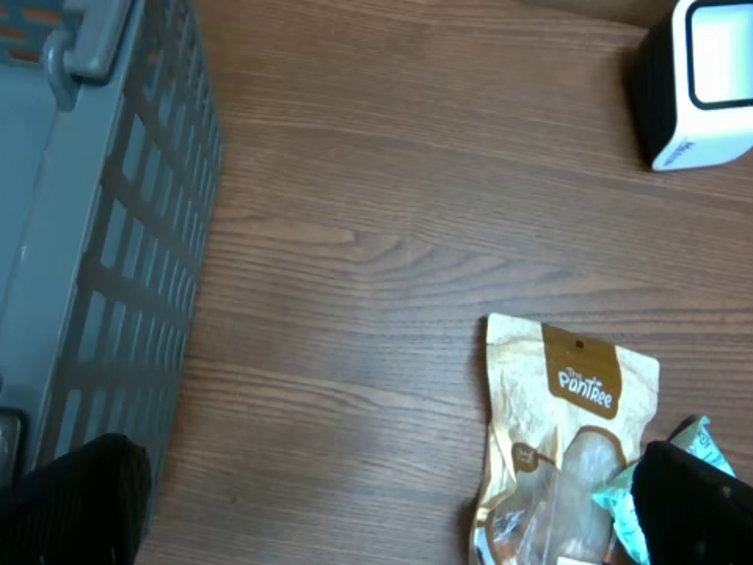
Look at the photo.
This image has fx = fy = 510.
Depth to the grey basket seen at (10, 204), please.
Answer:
It's about 15.5 in away.
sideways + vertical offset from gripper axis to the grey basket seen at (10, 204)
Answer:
The gripper should go 11.6 in to the left and 1.8 in down.
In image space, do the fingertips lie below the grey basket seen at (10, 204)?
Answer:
Yes.
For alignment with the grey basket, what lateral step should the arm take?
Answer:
For the grey basket: 11.6 in to the left.
